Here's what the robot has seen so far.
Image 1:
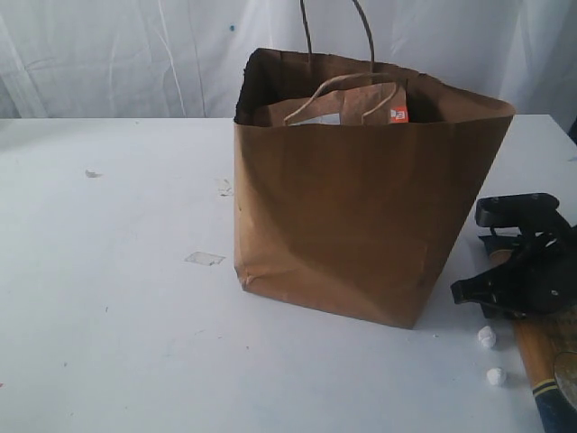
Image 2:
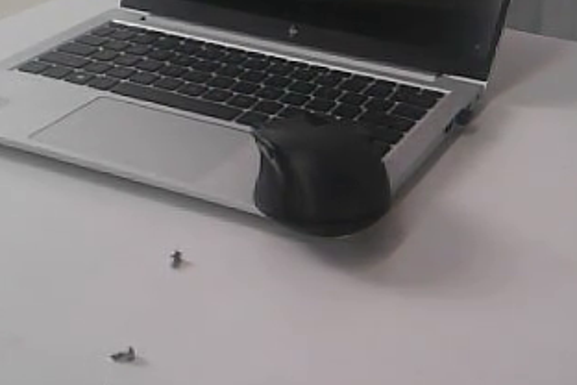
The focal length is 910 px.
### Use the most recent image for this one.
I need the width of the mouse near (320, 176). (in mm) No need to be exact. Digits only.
65

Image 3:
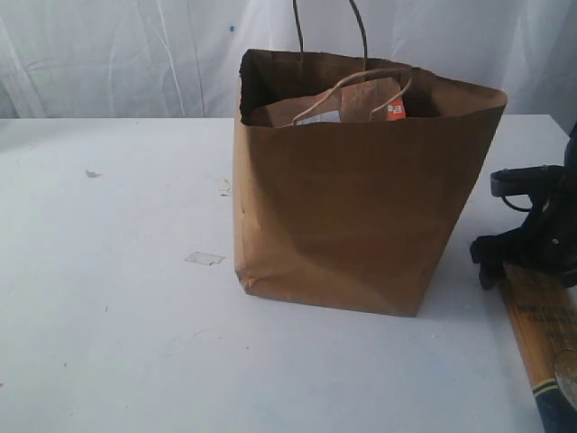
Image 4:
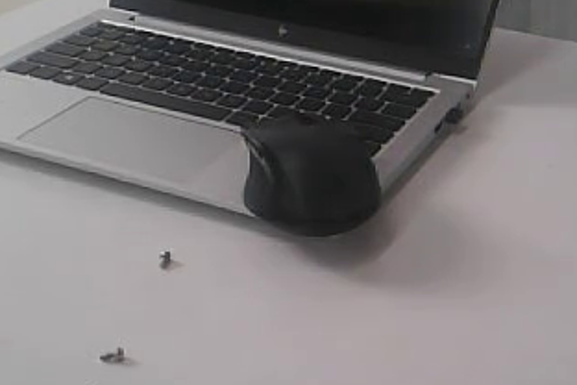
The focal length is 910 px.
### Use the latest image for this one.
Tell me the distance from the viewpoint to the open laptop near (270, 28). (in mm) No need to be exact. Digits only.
648

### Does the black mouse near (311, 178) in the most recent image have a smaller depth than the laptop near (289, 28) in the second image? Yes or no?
yes

